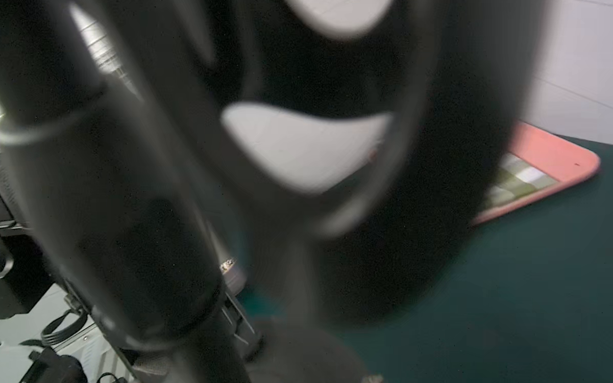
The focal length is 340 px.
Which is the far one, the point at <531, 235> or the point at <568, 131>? the point at <568, 131>
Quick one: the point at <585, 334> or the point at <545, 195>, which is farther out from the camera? the point at <545, 195>
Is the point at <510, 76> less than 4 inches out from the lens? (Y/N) Y
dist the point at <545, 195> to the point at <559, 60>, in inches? 7.2 inches
